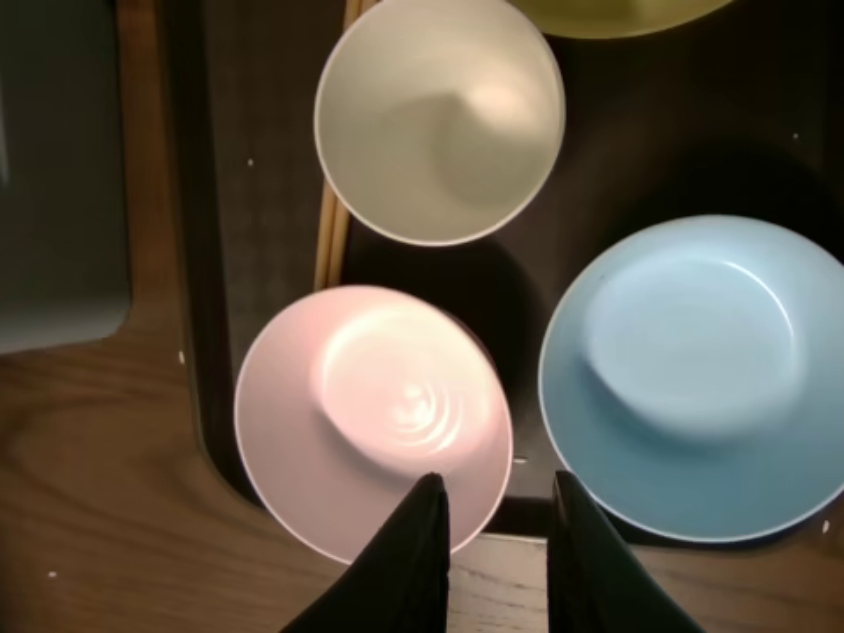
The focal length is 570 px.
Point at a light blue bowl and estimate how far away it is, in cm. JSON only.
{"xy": [716, 361], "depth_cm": 24.0}
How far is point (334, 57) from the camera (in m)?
0.173
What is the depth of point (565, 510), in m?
0.082
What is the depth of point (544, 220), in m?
0.252
